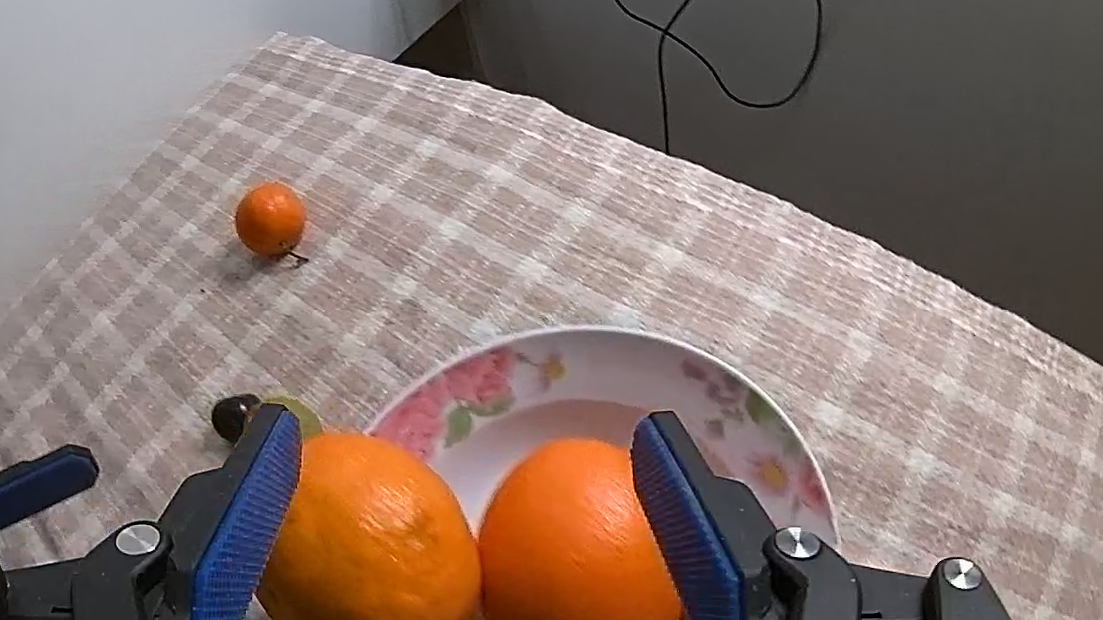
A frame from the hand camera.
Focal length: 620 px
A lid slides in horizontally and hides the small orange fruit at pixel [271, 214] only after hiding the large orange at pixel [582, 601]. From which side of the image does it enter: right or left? right
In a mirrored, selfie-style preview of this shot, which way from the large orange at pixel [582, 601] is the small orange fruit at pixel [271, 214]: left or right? right
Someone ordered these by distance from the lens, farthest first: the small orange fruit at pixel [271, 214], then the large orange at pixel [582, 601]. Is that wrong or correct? correct
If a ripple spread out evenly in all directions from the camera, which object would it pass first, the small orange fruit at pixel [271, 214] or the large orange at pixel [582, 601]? the large orange
